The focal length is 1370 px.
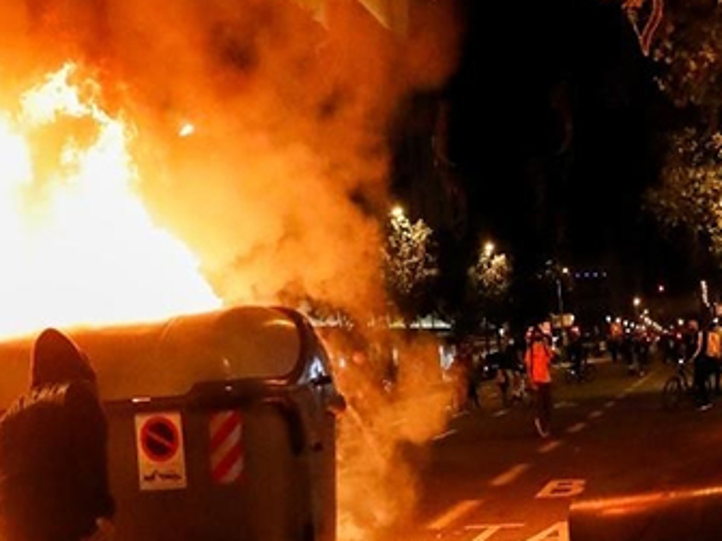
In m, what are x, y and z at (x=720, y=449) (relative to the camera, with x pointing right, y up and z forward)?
(1.17, -0.59, 4.49)

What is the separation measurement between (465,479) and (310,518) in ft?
29.5

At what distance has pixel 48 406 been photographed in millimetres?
5063

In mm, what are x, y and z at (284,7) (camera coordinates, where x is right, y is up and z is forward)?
(-2006, 6869, 36165)

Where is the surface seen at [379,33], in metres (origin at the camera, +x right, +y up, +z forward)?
(0.75, 9.93, 58.08)

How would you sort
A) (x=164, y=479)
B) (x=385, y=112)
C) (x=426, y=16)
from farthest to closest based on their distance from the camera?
(x=426, y=16), (x=385, y=112), (x=164, y=479)

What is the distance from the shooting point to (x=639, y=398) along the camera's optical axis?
1210 inches

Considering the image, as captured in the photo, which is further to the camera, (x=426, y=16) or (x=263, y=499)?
(x=426, y=16)

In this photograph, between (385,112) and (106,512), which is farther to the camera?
(385,112)

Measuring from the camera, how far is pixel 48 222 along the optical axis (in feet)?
33.4

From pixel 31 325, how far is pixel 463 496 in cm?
618

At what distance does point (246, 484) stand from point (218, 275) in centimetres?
1013

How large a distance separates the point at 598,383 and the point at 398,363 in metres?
9.49

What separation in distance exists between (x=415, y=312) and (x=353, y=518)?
23.3 metres

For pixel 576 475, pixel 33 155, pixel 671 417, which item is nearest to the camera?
pixel 33 155

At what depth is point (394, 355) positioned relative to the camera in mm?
33335

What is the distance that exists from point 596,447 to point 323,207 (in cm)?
495

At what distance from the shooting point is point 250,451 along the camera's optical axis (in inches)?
254

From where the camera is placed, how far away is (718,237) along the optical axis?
37.9 metres

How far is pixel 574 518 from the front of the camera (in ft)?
15.5

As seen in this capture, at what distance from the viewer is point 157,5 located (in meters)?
17.4

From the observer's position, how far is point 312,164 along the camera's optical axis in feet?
62.3

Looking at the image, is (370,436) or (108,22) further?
(370,436)
